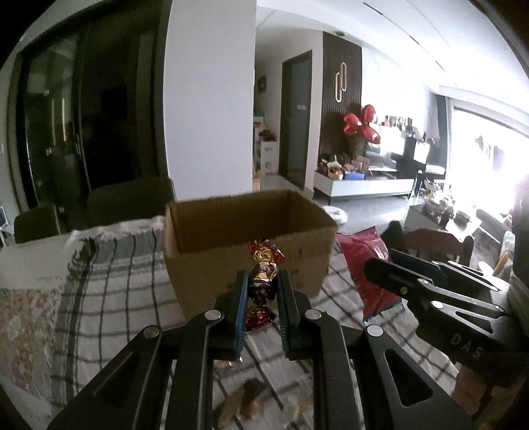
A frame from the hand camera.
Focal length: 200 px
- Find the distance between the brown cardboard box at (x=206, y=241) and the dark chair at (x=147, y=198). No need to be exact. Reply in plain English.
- 396 millimeters
